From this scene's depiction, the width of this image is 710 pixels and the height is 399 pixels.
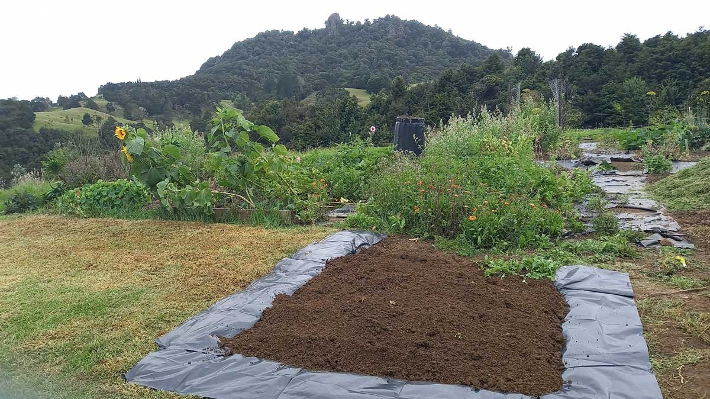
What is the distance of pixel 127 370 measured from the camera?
2.58 metres

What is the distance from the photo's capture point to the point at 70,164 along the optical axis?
8.15m

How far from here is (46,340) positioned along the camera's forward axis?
2.99 metres

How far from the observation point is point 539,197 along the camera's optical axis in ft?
16.7

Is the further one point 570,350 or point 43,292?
point 43,292

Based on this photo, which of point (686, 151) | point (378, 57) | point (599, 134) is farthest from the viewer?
point (378, 57)

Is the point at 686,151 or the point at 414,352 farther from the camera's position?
the point at 686,151

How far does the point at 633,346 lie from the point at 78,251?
201 inches

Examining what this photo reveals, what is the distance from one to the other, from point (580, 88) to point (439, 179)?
1758 cm

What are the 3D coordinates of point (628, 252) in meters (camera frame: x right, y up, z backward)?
(2.39, -0.46, -4.06)

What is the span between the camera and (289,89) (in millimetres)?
34531

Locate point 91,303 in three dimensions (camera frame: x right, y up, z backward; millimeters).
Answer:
(-2012, -797, -3545)

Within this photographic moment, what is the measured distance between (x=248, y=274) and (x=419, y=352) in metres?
2.02

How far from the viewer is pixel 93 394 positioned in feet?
7.84

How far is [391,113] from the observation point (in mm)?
21828

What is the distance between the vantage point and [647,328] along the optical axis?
2752 mm

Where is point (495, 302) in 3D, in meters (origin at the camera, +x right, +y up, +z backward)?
(0.92, -0.68, -3.06)

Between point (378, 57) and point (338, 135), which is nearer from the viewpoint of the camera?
point (338, 135)

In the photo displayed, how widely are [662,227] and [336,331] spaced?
12.3ft

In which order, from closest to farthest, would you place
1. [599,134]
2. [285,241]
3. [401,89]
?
1. [285,241]
2. [599,134]
3. [401,89]

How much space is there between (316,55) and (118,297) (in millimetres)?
41518

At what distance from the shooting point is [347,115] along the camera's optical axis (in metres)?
22.0

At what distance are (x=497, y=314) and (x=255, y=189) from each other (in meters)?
4.17
